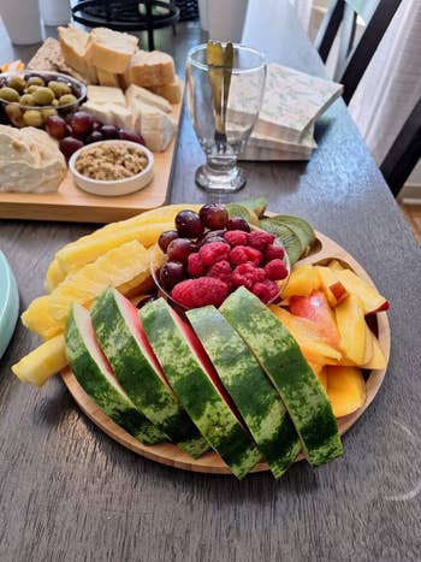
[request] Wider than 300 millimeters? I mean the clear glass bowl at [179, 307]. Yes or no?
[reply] no
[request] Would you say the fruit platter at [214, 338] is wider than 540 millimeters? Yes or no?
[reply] no
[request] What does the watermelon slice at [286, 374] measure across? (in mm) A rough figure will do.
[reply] 30 millimeters
